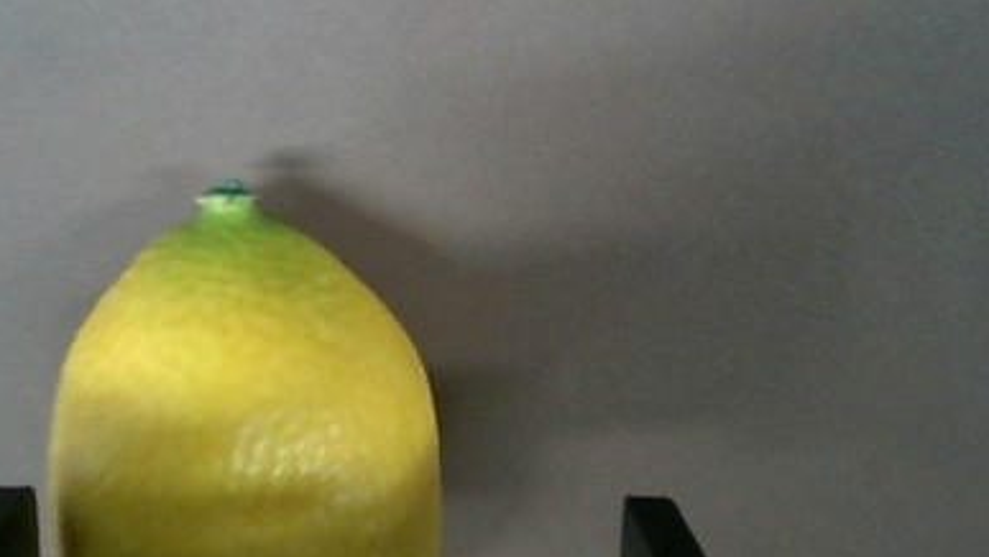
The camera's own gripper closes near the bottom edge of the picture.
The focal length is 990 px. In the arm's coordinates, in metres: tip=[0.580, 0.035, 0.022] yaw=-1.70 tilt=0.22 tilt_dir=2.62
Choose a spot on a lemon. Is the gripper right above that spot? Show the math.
Lemon: at (246, 491)
Where the gripper would land: (331, 543)
Error right in the picture ≈ -0.007 m
Error up in the picture ≈ 0.027 m
Picture right, in the arm's axes = (cos(yaw), sin(yaw)) = (cos(-1.70), sin(-1.70)) = (-0.129, -0.992)
Picture up, in the arm's axes = (-sin(yaw), cos(yaw)) = (0.992, -0.129)
Move = error right × picture right + error up × picture up = -0.007 × (-0.129, -0.992) + 0.027 × (0.992, -0.129) = (0.028, 0.003) m
New position = tip + move = (0.580, 0.035) + (0.028, 0.003) = (0.608, 0.038) m
Distance to move = √(0.028² + 0.003²) = 0.028 m
Lined up (within 0.02 m)? 0.028 ≥ 0.02, so no
